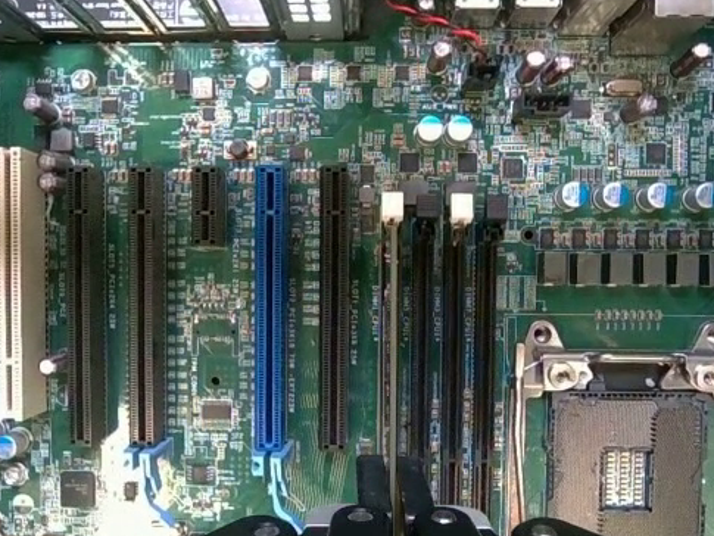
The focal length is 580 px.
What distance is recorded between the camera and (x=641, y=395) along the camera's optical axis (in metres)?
0.19

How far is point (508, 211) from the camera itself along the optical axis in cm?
19.0

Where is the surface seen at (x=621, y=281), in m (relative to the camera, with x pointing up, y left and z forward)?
(-0.005, -0.083, 0.183)

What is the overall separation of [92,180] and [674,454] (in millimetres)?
209

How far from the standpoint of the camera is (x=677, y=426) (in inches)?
7.35

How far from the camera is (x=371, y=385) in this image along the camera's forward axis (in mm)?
190

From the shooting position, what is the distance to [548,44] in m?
0.19

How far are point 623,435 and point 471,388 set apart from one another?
5.2cm

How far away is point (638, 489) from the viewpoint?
0.19 metres

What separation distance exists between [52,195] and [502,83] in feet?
0.50

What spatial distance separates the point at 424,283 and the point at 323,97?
2.72 inches

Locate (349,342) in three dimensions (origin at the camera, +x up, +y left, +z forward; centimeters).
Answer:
(-2.4, 0.2, 18.8)

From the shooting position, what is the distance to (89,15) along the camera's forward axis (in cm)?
17.7

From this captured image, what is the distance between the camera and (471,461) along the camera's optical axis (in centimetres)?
18.6

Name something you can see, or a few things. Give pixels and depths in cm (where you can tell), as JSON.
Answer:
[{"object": "open processor socket", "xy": [624, 445], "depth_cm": 18.6}, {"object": "ram", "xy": [395, 379]}, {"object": "motherboard", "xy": [245, 276], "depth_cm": 19.1}]
